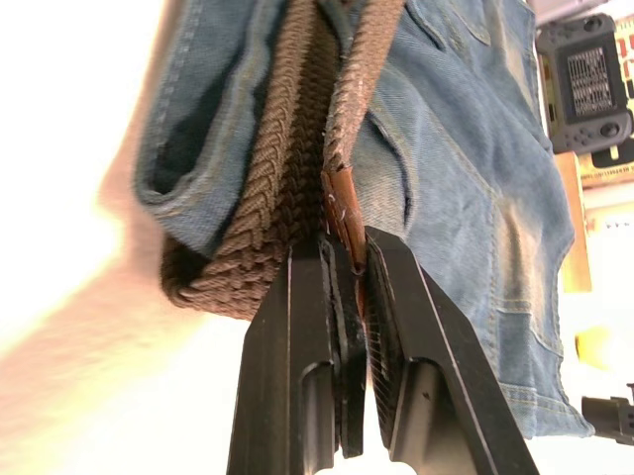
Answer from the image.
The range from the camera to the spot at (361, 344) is six centimetres.
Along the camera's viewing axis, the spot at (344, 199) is eight centimetres out.
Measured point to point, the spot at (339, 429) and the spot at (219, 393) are seven centimetres apart.
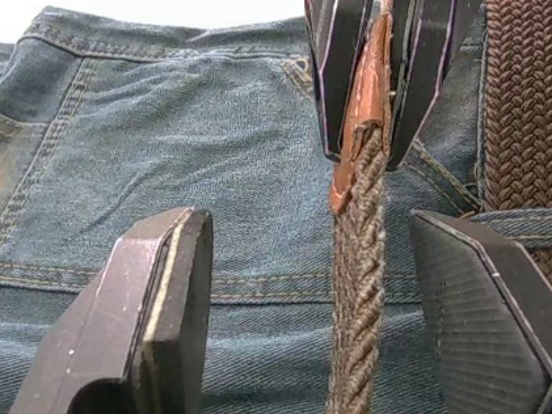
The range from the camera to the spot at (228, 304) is nineteen centimetres.
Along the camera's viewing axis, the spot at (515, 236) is seventeen centimetres out.
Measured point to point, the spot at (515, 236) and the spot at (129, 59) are twenty-three centimetres apart.
